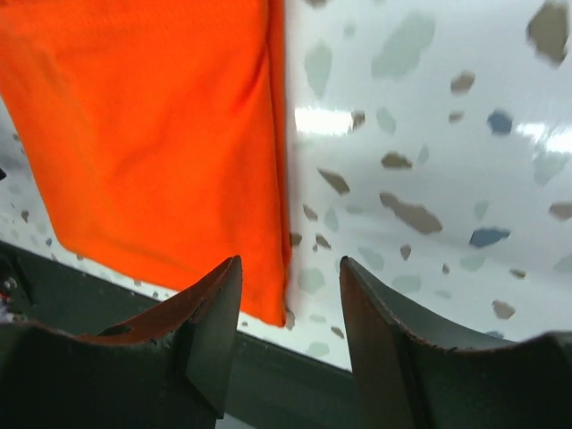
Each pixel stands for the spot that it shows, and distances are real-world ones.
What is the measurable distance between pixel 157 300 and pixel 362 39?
0.849 feet

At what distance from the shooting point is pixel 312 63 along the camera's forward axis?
151 mm

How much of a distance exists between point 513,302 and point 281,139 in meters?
0.133

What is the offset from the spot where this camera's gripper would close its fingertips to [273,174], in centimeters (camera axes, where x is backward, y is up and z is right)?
(-2.4, 4.0, -0.8)

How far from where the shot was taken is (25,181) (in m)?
0.309

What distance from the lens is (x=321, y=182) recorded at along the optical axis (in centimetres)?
17.7

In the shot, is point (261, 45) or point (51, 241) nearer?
point (261, 45)

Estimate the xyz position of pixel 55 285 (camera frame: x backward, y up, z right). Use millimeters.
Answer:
(-374, -71, -256)

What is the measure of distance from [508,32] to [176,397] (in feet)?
0.477

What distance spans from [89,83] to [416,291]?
0.680 feet

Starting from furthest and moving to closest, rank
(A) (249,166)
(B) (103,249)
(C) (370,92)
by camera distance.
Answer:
1. (B) (103,249)
2. (A) (249,166)
3. (C) (370,92)

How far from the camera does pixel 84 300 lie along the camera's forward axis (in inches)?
14.12

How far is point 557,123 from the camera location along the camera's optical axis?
0.123 meters

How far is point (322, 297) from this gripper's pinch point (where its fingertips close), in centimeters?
7.2

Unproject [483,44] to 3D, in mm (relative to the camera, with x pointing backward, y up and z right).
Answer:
(-122, 62, 67)

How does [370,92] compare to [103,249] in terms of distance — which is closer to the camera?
[370,92]

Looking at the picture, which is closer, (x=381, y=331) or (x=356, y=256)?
(x=381, y=331)

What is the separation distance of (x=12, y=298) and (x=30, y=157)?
27.7 cm

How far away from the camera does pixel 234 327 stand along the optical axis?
125 mm

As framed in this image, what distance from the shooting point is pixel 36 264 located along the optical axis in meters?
0.375

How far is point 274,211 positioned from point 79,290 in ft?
0.925

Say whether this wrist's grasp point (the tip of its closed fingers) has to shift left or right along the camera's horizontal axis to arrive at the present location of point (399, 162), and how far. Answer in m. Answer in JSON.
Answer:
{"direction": "right", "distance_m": 0.048}

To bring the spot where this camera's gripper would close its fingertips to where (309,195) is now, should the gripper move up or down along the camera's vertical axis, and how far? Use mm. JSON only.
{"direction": "up", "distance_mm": 31}

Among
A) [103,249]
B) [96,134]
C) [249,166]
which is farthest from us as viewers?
[103,249]

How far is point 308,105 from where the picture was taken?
0.161 meters

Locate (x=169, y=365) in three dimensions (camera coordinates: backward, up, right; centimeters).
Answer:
(-6.2, -2.6, -2.2)

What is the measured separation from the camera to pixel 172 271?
240 millimetres
